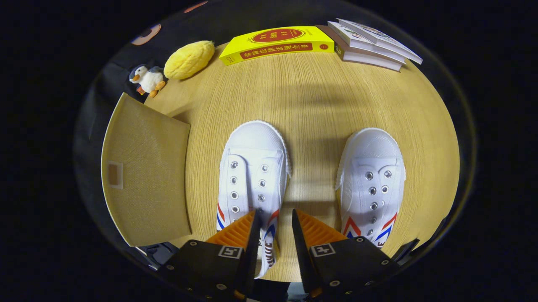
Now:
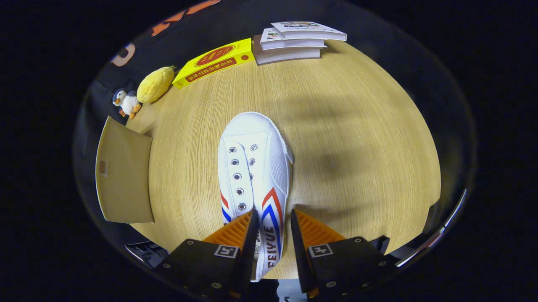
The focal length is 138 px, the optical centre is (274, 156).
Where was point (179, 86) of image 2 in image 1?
[228, 62]
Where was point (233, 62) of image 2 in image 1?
[309, 48]
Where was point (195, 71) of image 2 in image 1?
[255, 48]
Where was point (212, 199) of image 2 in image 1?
hidden
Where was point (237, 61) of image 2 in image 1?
[314, 48]
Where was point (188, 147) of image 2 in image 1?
hidden
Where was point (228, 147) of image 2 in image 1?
moved
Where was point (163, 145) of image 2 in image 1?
[211, 138]
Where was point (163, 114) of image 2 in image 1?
[205, 94]
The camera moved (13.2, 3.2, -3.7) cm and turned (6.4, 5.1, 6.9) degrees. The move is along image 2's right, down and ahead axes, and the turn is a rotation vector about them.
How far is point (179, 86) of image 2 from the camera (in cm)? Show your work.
In image 1: (228, 62)
Lens distortion: too large to triangulate
Estimated depth ≈ 29.9 cm
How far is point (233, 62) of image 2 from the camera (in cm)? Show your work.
In image 1: (309, 48)
Lens distortion: too large to triangulate
Estimated depth ≈ 26.9 cm
